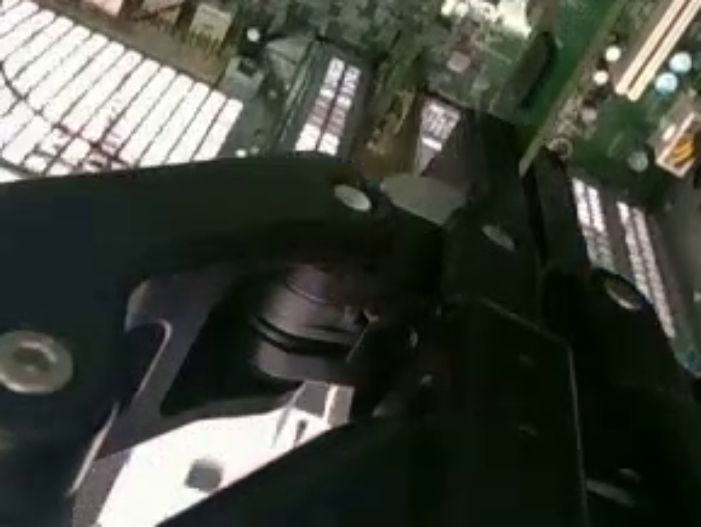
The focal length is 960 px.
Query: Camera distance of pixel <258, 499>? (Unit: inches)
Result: Its depth is about 3.0 in.
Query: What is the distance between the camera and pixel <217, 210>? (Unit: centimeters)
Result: Roughly 10.0 cm.
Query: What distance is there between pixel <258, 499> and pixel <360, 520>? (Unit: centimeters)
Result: Roughly 0.8 cm in a straight line.
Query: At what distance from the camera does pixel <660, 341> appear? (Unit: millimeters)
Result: Roughly 117 mm.
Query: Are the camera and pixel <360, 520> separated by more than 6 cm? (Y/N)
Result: Y
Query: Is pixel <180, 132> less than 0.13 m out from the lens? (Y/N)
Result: N
